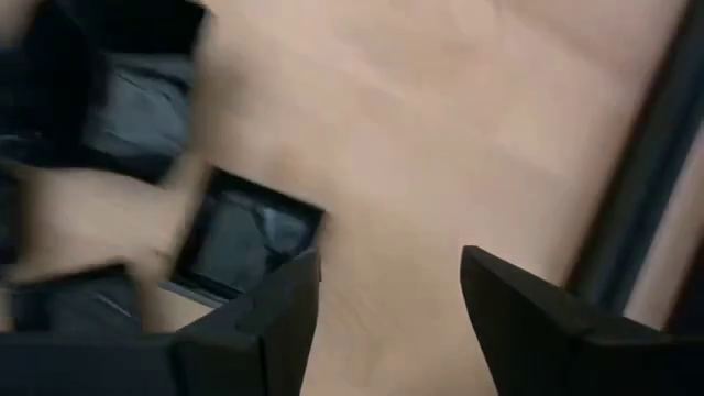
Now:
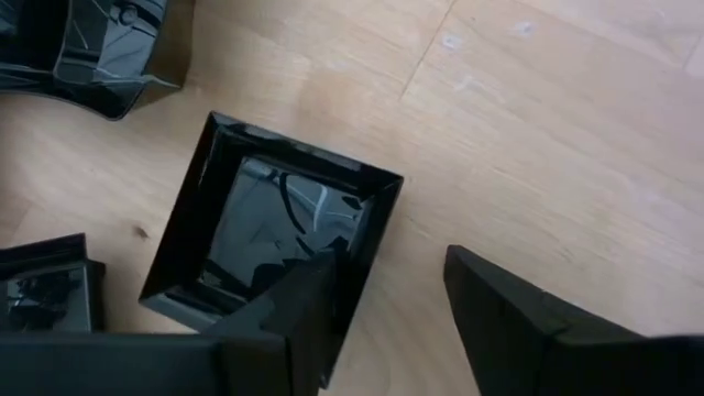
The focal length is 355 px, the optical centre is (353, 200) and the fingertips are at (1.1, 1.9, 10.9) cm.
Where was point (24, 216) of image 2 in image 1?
[66, 245]
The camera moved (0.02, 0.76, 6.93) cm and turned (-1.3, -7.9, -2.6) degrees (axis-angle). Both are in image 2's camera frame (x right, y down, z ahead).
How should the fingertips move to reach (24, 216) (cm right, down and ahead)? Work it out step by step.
Match in image 1: (66, 245)
Lens distortion: small
Corrected for the turn = (66, 245) rotated by (1.3, 7.9, 2.6) degrees = (138, 222)
Shift in x = 138 − 24 = 114 px
Pixels from centre = 138 − 353 = -215 px
Depth = (focal length × move right − pixels from centre × move ahead) ÷ shift = (355 × 0.02 − (-215) × 6.93) ÷ 114 = (7.1 − (-1489.95)) ÷ 114 = 1497.05 ÷ 114 = 13.1 cm
Right of the camera ≈ -12.3 cm
Down from the camera ≈ 0.6 cm
From the fingertips = (right, down, depth) − fingertips = (-12.3, 0.6, 13.1) − (1.1, 1.9, 10.9) = (-13.4, -1.3, 2.2) cm
Is that point where the fingertips would close? no
